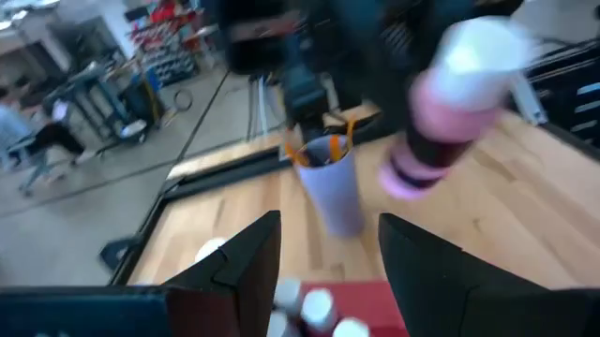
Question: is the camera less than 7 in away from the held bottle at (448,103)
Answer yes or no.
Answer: Yes.

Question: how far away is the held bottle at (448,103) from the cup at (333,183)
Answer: Around 10.5 in.

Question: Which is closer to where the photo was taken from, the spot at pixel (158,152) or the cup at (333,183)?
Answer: The cup at (333,183).

